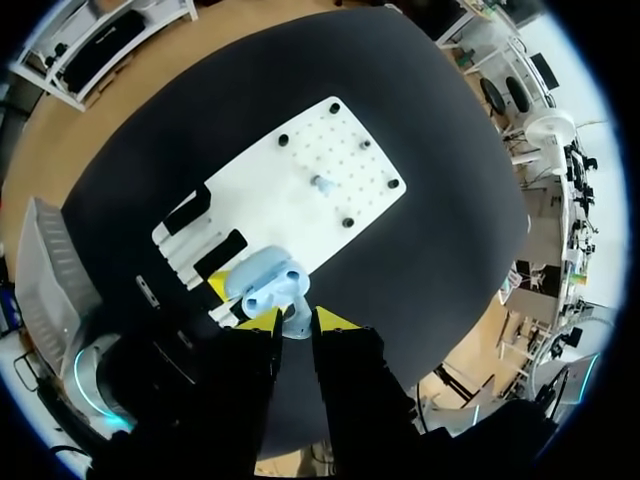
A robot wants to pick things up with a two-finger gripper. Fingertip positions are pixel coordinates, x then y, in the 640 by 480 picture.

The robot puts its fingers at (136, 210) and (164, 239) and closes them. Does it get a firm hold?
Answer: No

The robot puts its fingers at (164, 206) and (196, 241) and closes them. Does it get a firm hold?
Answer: Yes

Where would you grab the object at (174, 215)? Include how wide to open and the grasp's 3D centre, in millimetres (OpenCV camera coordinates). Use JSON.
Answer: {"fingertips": [[182, 196], [203, 226]], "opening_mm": 44, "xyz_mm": [-127, -25, 212]}

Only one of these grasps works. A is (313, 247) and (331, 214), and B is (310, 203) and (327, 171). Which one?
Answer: B

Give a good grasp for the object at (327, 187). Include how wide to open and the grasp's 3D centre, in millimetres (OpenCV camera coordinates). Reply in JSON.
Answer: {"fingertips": [[310, 201], [328, 174]], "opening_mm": 38, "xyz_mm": [15, -51, 232]}

